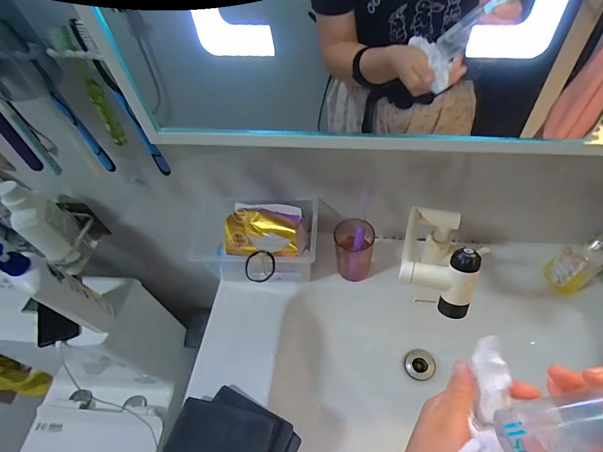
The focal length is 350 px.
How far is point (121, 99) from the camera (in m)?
0.395
